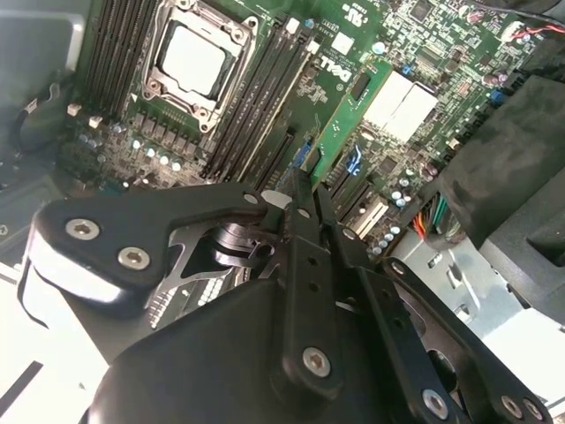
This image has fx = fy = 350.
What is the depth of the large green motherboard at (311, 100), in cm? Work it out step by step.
Actual size ≈ 32.4 cm
Edges: (82, 55), (468, 131)
Size in pixels = √((468 - 82)² + (131 - 55)²) = 393 px
Distance from the camera = focal length · actual size / size in pixels = 350 · 32.4 / 393 = 28.9 cm
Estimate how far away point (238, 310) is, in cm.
7.8
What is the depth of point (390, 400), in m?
0.070
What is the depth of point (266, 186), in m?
0.328
